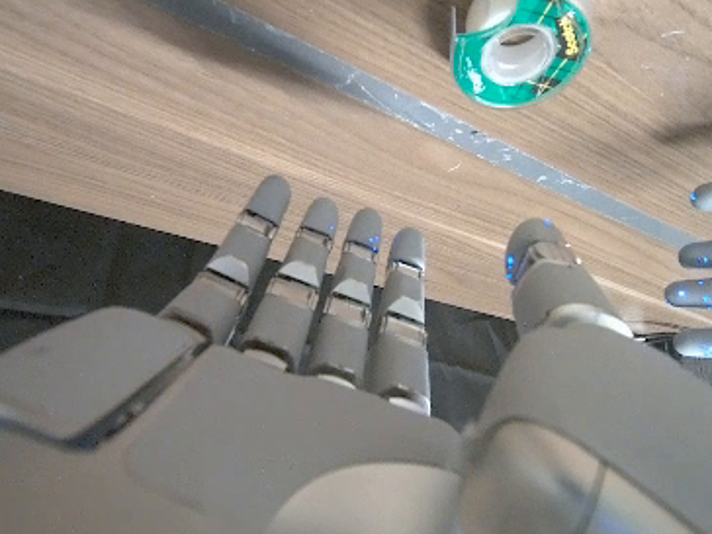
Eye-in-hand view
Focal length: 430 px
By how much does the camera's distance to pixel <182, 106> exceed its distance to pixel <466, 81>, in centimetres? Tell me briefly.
by 6.6 cm
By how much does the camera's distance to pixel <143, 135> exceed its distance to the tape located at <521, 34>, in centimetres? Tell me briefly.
by 11.6 cm
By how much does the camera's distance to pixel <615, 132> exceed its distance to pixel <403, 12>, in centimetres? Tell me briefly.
by 5.9 cm
